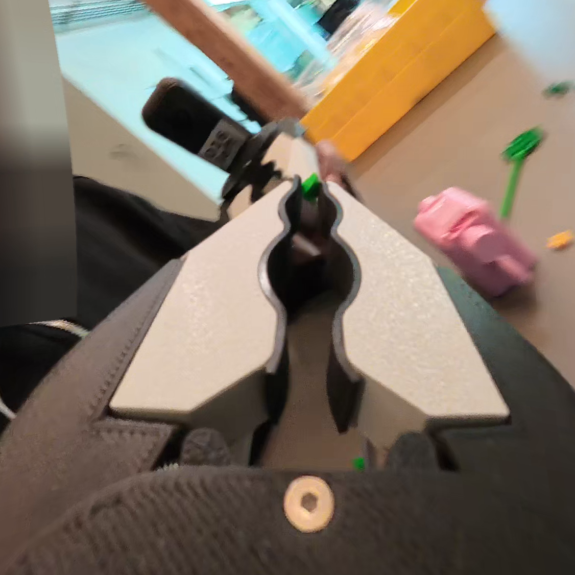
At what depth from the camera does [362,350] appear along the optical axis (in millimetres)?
76

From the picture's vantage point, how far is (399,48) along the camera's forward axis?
0.479 meters

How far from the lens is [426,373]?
0.072m

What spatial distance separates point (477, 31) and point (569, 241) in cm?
39.9

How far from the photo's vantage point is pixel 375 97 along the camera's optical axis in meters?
0.530

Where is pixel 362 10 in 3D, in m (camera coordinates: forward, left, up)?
(0.634, -0.130, 0.482)

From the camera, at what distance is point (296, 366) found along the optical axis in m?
0.364

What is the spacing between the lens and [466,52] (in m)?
0.474

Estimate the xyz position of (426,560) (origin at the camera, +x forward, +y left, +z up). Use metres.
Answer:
(0.050, -0.016, -0.029)

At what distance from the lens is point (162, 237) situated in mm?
425

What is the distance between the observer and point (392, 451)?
6.3 centimetres

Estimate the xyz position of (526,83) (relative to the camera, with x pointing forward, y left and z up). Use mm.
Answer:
(328, -213, 182)

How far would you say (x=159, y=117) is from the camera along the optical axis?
291 mm

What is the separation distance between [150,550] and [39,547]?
0.041 ft
